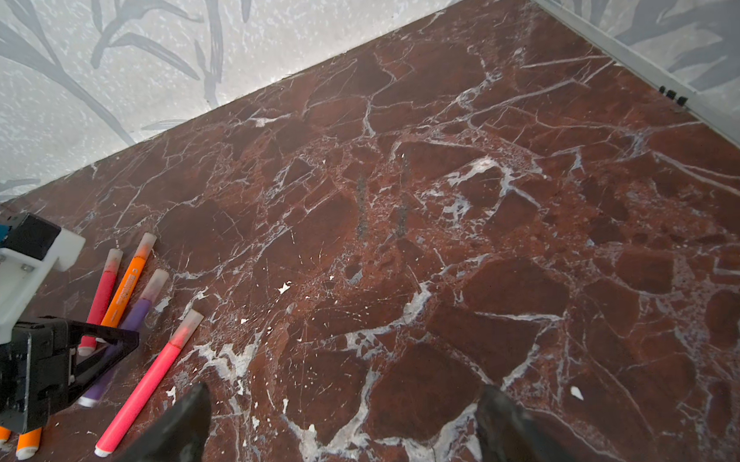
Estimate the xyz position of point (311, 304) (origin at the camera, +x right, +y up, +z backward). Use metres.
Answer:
(-0.057, -0.066, -0.279)

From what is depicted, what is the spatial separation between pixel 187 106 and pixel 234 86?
10.6cm

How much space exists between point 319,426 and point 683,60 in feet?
1.699

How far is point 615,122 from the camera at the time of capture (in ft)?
1.009

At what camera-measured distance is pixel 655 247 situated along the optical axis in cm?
24.3

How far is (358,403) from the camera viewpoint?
0.228 meters

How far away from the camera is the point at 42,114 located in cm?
49.6

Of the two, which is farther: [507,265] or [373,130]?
[373,130]

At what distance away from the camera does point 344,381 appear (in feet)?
0.782

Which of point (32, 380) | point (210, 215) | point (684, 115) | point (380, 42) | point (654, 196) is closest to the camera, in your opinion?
point (32, 380)

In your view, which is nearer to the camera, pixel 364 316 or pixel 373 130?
pixel 364 316

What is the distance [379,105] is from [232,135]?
248mm

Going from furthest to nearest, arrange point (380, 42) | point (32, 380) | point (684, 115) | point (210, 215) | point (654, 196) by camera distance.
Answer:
point (380, 42) > point (210, 215) > point (684, 115) > point (654, 196) > point (32, 380)

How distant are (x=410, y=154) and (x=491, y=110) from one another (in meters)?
0.104

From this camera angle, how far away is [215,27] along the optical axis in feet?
1.557

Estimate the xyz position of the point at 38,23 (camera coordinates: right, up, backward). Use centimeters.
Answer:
(-51.9, 30.6, -40.8)

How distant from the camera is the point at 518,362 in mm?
222

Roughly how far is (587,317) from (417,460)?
15.2 cm

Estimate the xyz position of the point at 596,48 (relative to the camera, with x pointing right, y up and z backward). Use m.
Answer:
(0.257, 0.196, -0.366)

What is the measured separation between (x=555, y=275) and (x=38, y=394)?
1.293ft

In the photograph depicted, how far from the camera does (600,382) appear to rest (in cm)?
20.7

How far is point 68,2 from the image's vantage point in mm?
402

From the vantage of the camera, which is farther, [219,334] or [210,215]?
[210,215]
